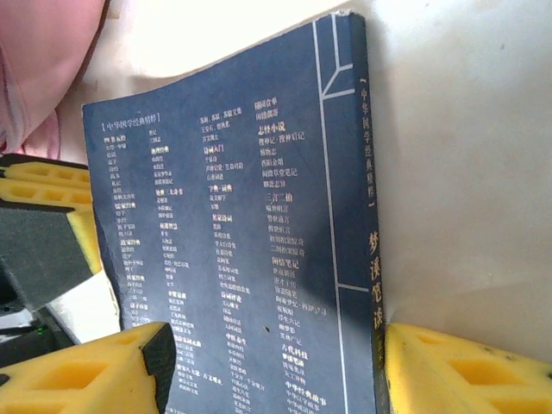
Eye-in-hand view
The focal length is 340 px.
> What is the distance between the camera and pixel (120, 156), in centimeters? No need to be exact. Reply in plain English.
Relative to the camera, pixel (120, 156) sits at a depth of 15 cm.
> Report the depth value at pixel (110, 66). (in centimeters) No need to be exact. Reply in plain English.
The depth of pixel (110, 66) is 18 cm.
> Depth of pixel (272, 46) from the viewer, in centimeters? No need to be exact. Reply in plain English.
Looking through the camera, pixel (272, 46) is about 9 cm away.
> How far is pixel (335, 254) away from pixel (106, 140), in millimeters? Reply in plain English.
The Euclidean distance from pixel (335, 254) to pixel (106, 140) measures 117 mm.
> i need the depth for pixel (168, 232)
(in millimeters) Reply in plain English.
The distance between the lens and pixel (168, 232) is 138 mm.
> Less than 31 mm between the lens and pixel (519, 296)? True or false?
False.
